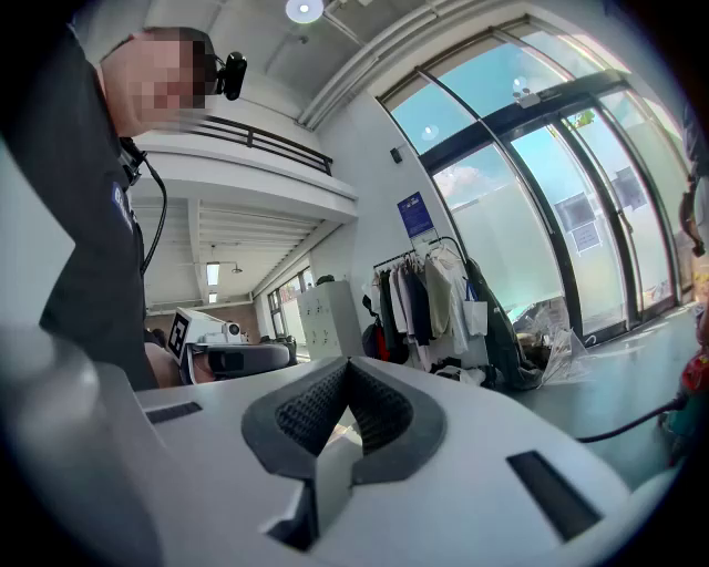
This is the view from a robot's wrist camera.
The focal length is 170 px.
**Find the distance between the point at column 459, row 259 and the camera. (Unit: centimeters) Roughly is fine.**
about 136 centimeters

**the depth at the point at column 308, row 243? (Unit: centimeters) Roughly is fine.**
about 317 centimeters

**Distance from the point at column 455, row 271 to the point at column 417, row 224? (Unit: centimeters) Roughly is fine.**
about 72 centimeters

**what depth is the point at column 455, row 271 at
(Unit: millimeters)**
about 1355 millimeters

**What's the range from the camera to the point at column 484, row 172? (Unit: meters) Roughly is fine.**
about 1.51 meters

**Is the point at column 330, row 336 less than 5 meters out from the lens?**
yep

